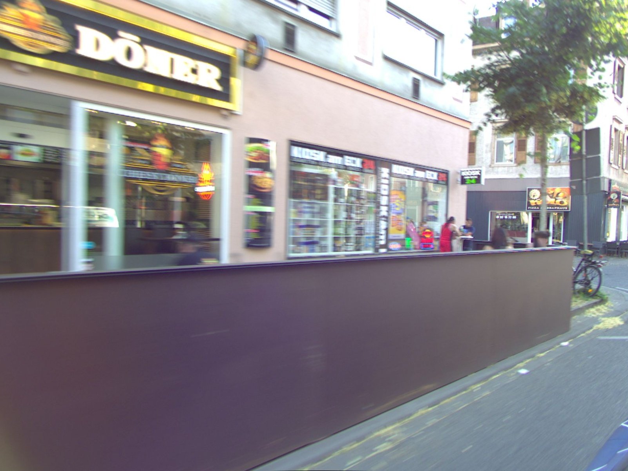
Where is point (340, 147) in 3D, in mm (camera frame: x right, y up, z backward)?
(600, 1878, -8579)

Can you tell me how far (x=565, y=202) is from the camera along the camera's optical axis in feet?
71.0

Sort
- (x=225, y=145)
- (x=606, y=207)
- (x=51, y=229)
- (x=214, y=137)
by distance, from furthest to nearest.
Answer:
(x=606, y=207), (x=51, y=229), (x=214, y=137), (x=225, y=145)

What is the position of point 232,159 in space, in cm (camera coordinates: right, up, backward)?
(-144, 130, -696)

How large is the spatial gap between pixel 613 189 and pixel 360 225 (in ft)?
63.7

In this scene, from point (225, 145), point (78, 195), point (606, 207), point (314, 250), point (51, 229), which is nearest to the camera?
point (78, 195)

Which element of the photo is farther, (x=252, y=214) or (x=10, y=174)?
(x=10, y=174)

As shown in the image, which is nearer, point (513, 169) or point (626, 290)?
point (626, 290)

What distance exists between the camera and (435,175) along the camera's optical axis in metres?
10.9

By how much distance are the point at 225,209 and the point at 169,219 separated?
2468mm

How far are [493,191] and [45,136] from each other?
912 inches

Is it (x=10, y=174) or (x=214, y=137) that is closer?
(x=214, y=137)

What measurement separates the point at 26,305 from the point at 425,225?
8.94 metres

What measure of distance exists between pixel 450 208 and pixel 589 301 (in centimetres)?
482

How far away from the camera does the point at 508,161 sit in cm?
2326

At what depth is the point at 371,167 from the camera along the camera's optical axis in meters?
9.19

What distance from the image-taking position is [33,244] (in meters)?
7.26

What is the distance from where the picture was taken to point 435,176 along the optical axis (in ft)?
35.8

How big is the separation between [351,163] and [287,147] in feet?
5.81

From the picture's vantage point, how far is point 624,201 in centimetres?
2066

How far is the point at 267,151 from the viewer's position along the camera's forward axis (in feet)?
23.8

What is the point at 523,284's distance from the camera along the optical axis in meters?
4.74

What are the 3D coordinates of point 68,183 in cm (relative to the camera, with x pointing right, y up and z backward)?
(-604, 124, -971)
